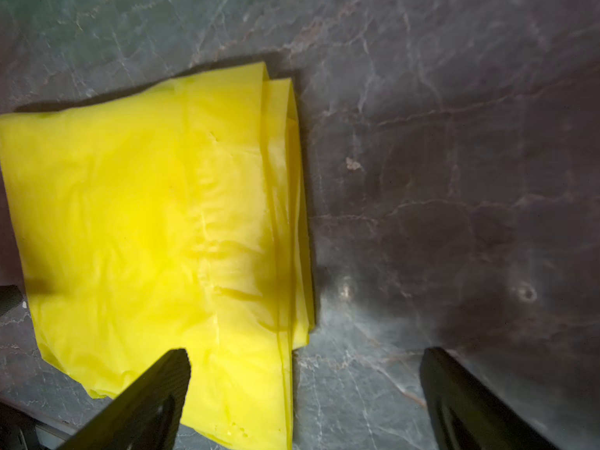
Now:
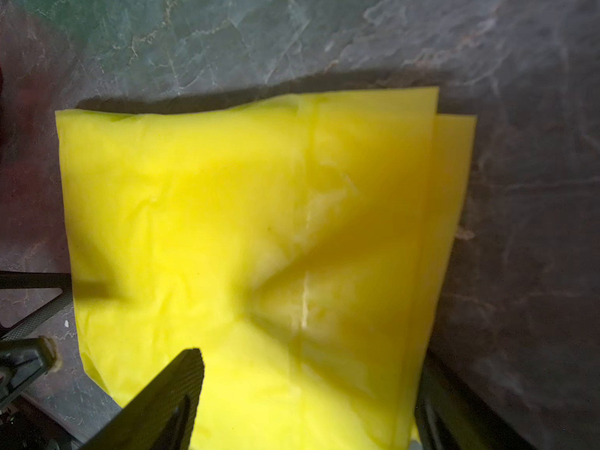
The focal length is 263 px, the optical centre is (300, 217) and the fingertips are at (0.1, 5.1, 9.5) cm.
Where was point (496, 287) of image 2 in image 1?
[377, 204]
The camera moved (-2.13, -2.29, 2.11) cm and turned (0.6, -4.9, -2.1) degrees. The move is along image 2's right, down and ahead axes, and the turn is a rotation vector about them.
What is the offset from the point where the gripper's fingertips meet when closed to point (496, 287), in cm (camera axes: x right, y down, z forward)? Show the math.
In image 1: (377, 204)
Lens distortion: small
With the camera's turn undone = (377, 204) rotated by (-0.6, 4.9, 2.1) degrees = (402, 210)
Parallax in x = 402 - 496 = -94 px
Pixels from centre = 402 - 300 = 102 px
Depth = (focal length * move right - pixels from centre * move ahead) / parallax = (263 * (-2.13) - 102 * 2.11) / (-94) = (-560.19 - 215.22) / (-94) = -775.41 / (-94) = 8.2 cm
Right of the camera = (x - centre x) * depth / focal length = (496 - 300) * 8.2 / 263 = 6.1 cm
Down from the camera = (y - centre y) * depth / focal length = (287 - 217) * 8.2 / 263 = 2.2 cm
Offset = (right, down, depth) - fingertips = (6.1, 2.2, 8.2) - (0.1, 5.1, 9.5) = (6.0, -2.9, -1.3) cm
Between the fingers? no
